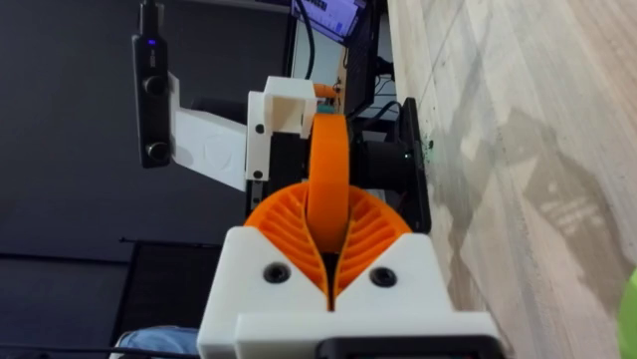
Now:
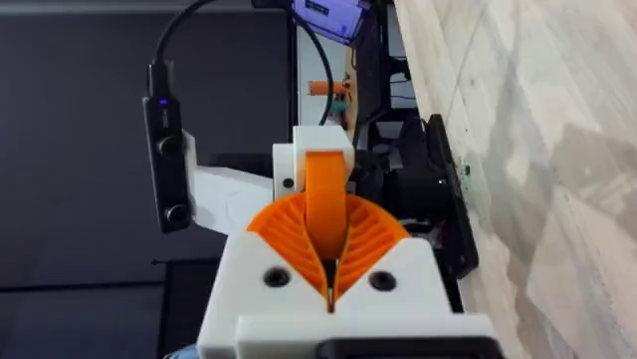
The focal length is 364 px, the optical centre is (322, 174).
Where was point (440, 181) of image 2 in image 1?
[406, 156]
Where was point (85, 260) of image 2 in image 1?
[50, 233]
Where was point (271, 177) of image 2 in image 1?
[245, 123]
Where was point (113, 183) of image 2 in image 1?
[91, 158]
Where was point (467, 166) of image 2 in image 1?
[431, 141]
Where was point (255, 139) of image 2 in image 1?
hidden
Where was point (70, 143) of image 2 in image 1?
[50, 112]
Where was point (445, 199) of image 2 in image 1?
[408, 172]
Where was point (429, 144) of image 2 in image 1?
[401, 125]
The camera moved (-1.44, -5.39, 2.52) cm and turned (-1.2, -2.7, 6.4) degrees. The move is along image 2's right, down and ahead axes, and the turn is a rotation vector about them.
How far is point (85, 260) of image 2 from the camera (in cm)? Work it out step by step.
Match in image 1: (50, 233)
Lens distortion: small
With the camera's turn undone = (50, 233) rotated by (1.2, 2.7, -6.4) degrees = (84, 251)
Disparity in y = 251 − 260 = -9 px, too small to triangulate
Depth by eye ≈ 228.2 cm
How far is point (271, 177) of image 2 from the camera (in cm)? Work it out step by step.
Match in image 1: (245, 123)
Lens distortion: small
With the camera's turn undone = (245, 123) rotated by (1.2, 2.7, -6.4) degrees = (257, 124)
Disparity in y = 124 − 177 = -53 px
Pixels from centre = 124 − 174 = -50 px
Depth = (focal length × move down − pixels from centre × move ahead) / disparity = (364 × (-5.39) − (-50) × 2.52) / (-53) = (-1961.96 − (-126)) / (-53) = -1835.96 / (-53) = 34.6 cm
